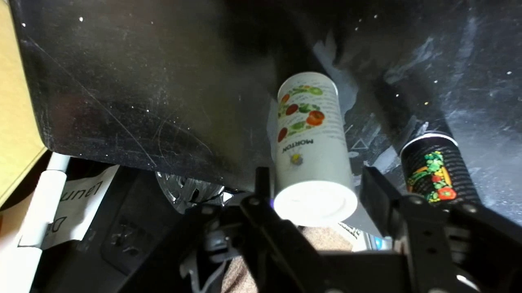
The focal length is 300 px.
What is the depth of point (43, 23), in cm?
17.2
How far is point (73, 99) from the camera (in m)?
0.213
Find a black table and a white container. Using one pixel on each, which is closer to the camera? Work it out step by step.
Black table: at (134, 89), depth: about 20.6 cm
White container: at (314, 162), depth: about 14.8 cm
Comparison: 14.8 < 20.6
Answer: white container
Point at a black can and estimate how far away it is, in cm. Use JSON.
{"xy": [438, 171], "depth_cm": 19.7}
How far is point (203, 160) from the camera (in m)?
0.262
